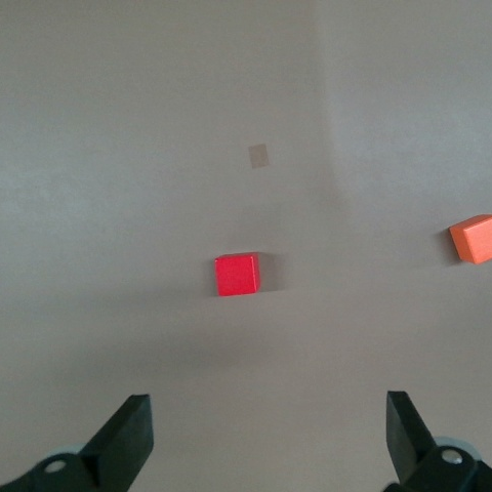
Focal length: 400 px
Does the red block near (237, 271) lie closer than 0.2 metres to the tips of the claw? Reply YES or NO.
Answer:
NO
